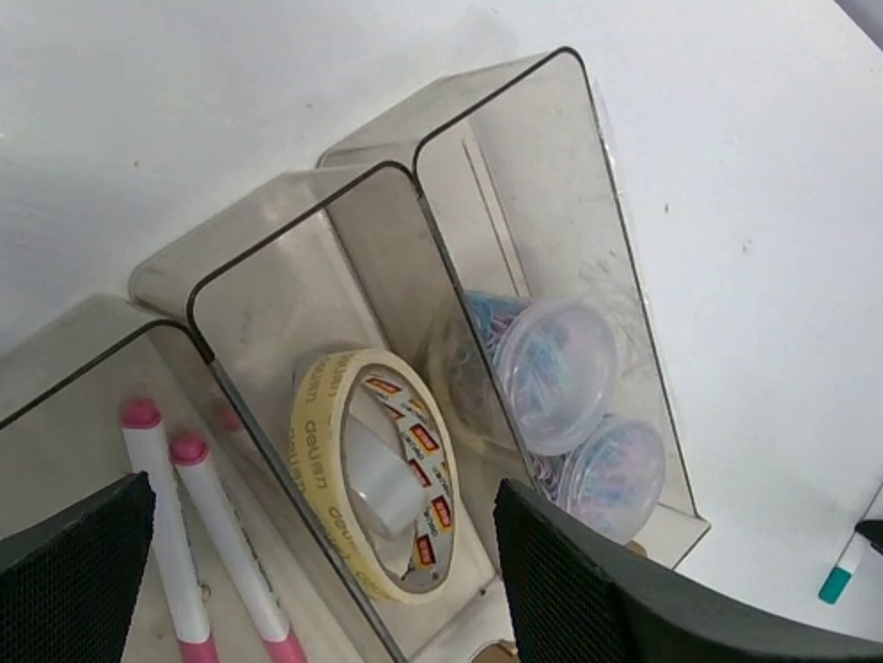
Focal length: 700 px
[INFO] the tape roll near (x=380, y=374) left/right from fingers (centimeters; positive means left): -1.6
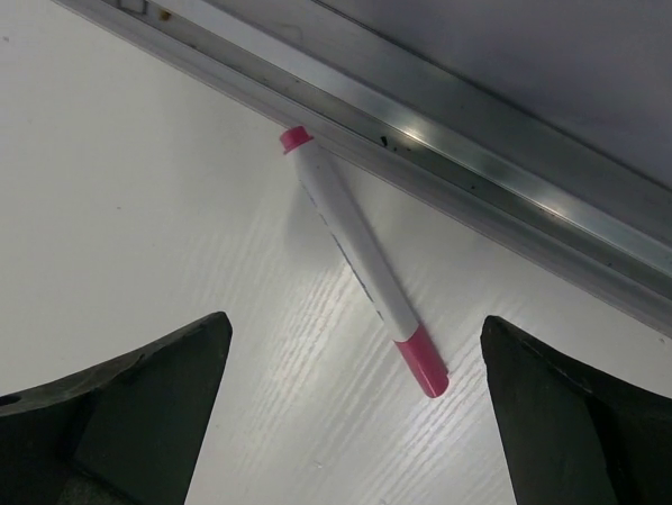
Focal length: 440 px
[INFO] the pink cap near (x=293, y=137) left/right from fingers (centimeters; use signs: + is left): 2.2
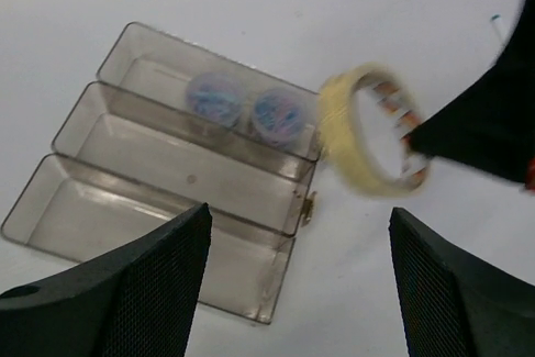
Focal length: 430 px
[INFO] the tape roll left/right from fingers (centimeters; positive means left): -2.0
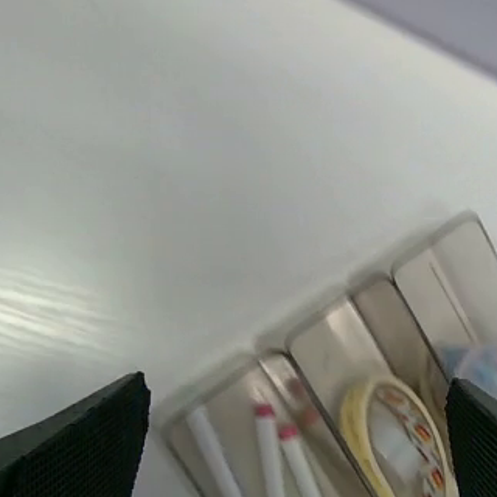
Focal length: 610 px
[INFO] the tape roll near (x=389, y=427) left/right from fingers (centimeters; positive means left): -4.8
